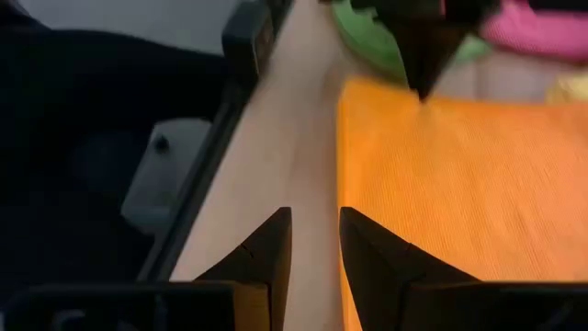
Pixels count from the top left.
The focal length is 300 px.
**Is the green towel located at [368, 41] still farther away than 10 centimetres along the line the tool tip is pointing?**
Yep.

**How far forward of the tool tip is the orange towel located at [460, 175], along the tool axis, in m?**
Looks like 0.131 metres.

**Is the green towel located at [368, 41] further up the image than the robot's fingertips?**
Yep.

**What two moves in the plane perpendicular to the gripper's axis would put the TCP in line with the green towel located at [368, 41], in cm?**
The gripper should go 6.1 centimetres right and 6.8 centimetres up.

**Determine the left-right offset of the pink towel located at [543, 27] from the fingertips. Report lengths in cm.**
It comes to 24.2 centimetres right.

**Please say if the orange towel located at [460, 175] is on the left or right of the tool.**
Right for the orange towel located at [460, 175].

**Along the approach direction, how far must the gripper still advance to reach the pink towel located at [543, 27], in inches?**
9.2 inches or so.

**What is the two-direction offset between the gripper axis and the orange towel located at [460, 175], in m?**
Go 0.127 metres right and 0.036 metres down.

